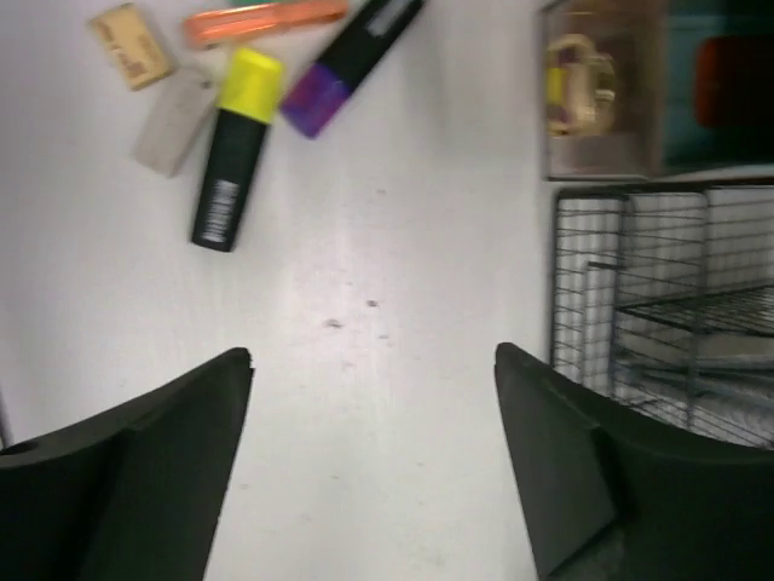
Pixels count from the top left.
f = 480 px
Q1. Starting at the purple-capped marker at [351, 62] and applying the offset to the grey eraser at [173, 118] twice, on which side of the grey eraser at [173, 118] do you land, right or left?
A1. left

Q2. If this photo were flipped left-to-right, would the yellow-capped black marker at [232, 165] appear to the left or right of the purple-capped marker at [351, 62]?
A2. right

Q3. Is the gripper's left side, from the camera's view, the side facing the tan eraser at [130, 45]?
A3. yes

